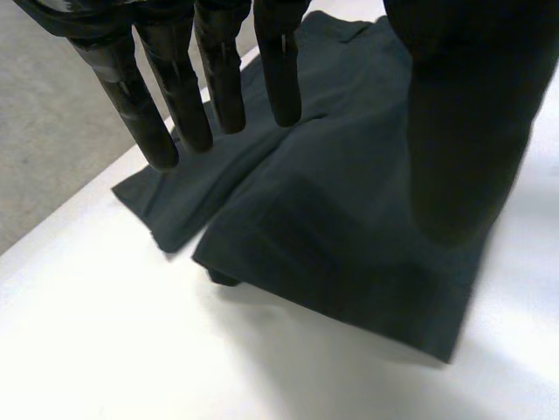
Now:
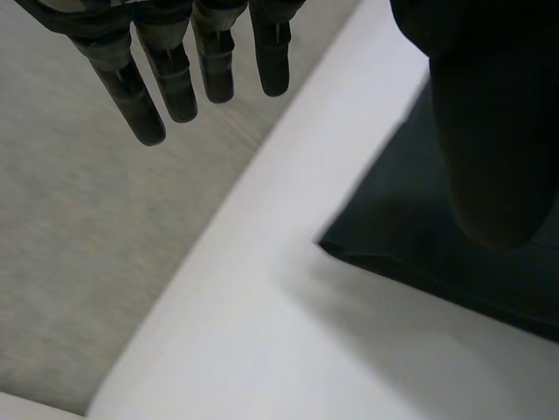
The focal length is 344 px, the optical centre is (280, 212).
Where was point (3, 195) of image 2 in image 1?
out of view
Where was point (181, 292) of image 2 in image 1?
[36, 242]
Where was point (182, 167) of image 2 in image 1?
[67, 131]
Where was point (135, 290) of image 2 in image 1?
out of view
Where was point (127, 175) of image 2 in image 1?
[7, 123]
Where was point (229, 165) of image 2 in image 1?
[114, 141]
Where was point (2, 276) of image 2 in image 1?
out of view
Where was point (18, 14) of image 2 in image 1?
out of view
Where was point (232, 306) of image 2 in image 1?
[79, 258]
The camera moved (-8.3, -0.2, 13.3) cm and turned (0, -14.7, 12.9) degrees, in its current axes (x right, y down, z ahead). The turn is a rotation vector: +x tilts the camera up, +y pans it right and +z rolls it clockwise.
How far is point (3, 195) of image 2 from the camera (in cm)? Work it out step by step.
In image 1: out of view, so can't triangulate
Depth ≈ 50.7 cm
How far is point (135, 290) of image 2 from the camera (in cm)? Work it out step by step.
In image 1: out of view, so can't triangulate
Depth ≈ 60.4 cm
